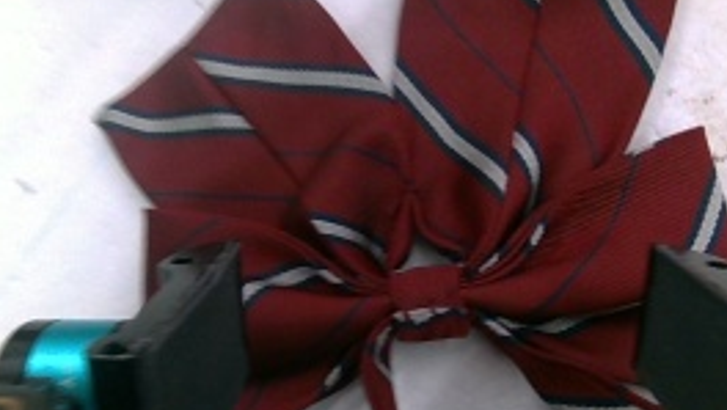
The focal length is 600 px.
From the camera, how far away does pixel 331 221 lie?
132 millimetres

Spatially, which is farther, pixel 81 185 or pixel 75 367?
pixel 81 185

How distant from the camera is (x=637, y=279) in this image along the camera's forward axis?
11.9cm

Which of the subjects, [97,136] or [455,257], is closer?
[455,257]

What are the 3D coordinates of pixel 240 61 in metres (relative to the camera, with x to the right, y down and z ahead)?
(-0.029, -0.034, 0.146)

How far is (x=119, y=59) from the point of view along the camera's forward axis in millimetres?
162

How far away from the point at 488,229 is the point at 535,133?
0.086 ft

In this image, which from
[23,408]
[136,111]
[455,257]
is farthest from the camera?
[136,111]

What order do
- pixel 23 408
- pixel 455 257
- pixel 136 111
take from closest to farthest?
pixel 23 408 < pixel 455 257 < pixel 136 111

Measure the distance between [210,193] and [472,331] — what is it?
69mm

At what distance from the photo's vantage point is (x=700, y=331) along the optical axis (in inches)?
3.07

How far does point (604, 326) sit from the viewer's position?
124 millimetres

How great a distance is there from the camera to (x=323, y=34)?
0.146 meters

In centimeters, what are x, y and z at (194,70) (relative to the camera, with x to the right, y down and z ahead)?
(-4.1, -3.2, 14.9)

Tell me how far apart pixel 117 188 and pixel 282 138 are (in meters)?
0.046

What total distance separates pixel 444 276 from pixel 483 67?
0.053m

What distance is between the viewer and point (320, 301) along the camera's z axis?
0.409 ft

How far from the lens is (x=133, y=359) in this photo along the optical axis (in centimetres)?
6.6

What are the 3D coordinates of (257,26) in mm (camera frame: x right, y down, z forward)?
(-25, -43, 147)

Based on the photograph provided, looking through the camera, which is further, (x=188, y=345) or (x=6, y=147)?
(x=6, y=147)

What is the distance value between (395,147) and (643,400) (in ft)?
0.247

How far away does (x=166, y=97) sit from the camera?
151 mm
